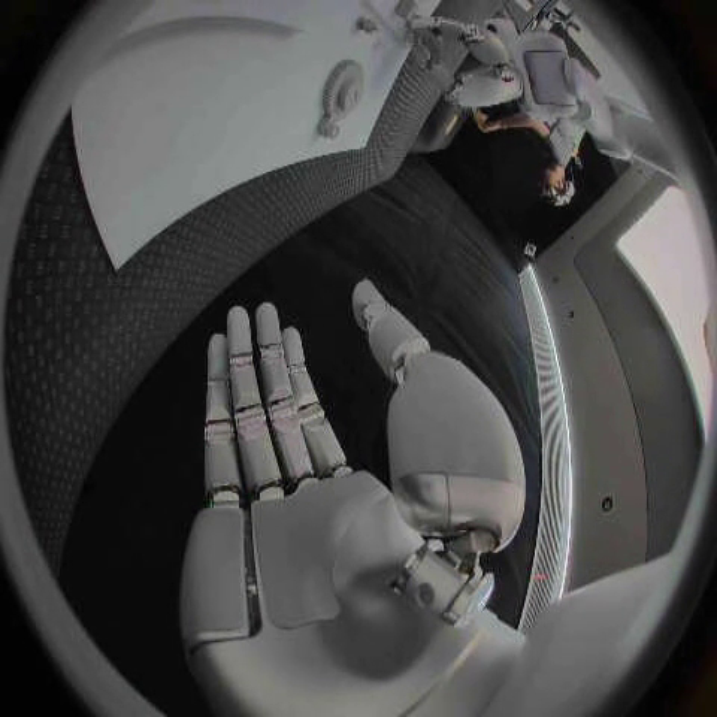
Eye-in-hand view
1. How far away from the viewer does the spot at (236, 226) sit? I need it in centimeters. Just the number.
18.1
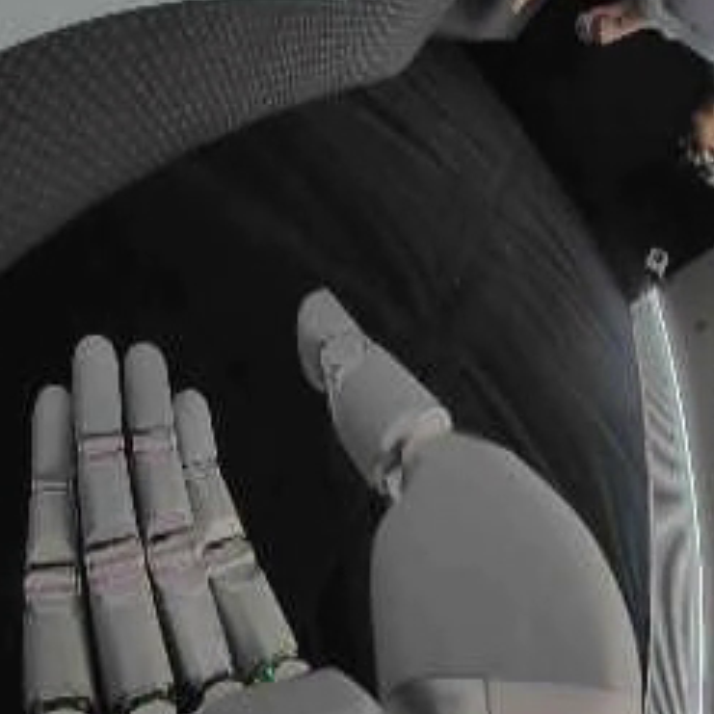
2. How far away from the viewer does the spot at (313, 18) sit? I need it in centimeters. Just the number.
32.1
